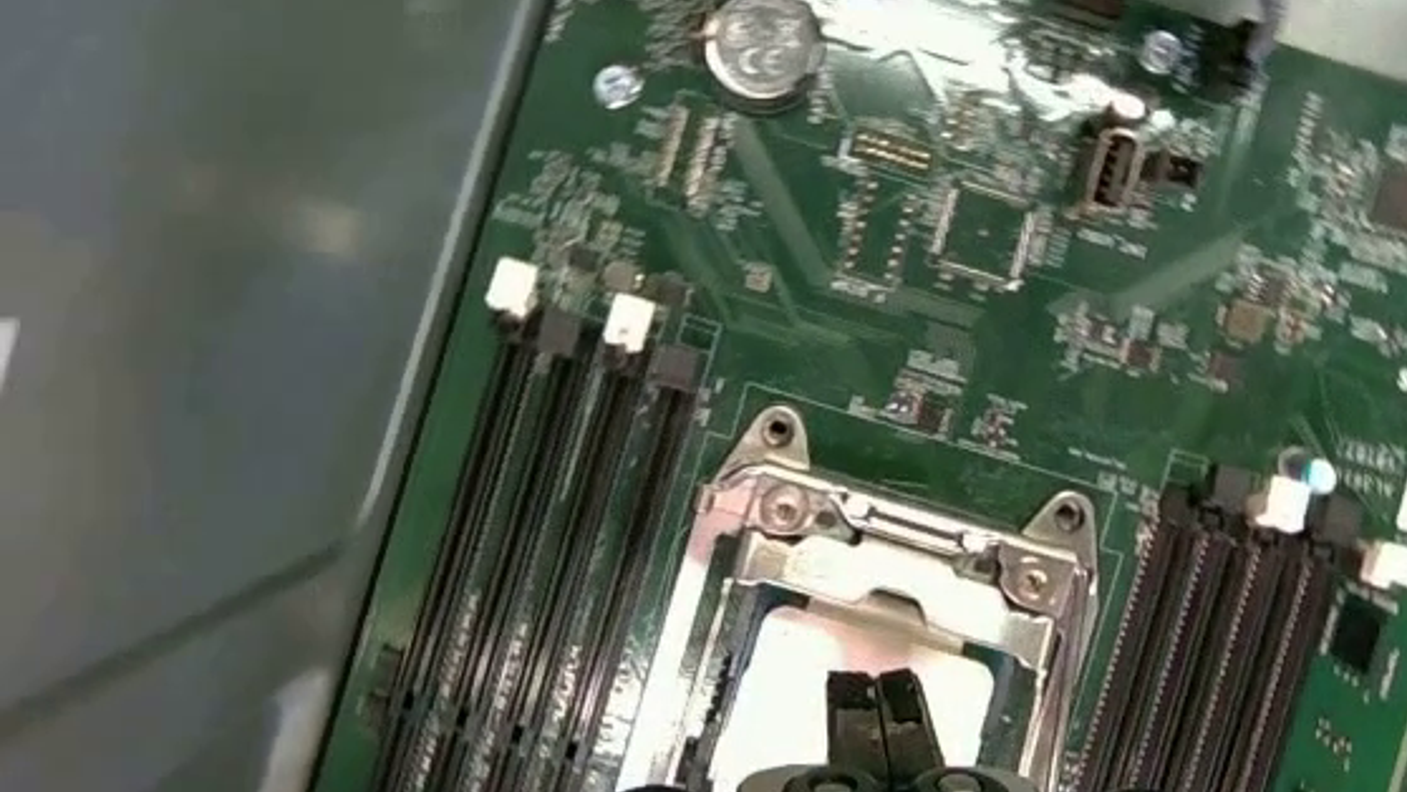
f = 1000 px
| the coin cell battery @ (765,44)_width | 21 millimetres. |
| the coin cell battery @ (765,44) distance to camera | 179 millimetres. |
